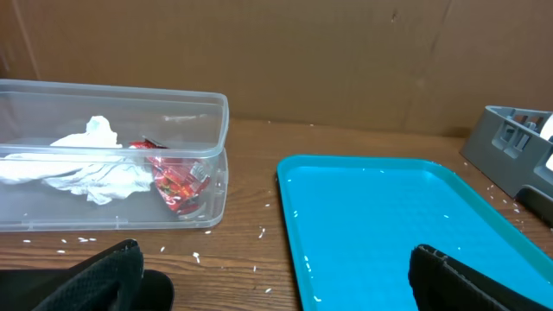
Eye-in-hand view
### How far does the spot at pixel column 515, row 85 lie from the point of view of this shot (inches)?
23.8 inches.

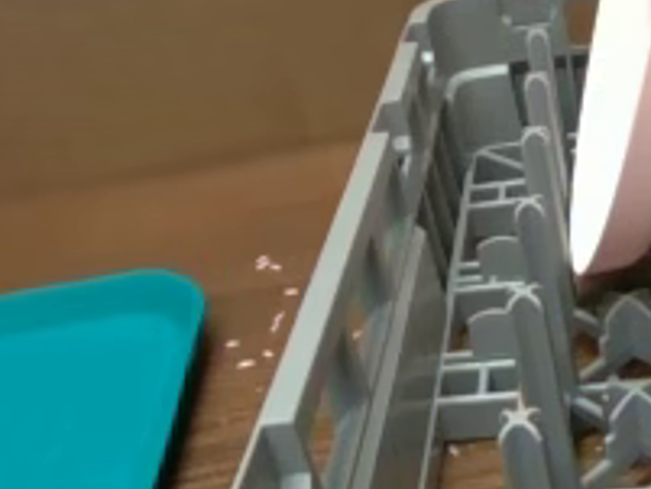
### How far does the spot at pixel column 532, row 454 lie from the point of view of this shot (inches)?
10.1 inches.

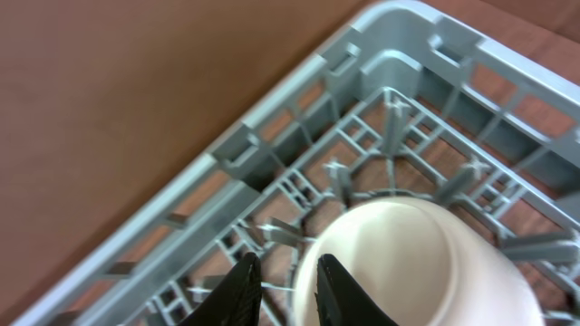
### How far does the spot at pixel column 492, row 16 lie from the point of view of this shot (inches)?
11.3 inches.

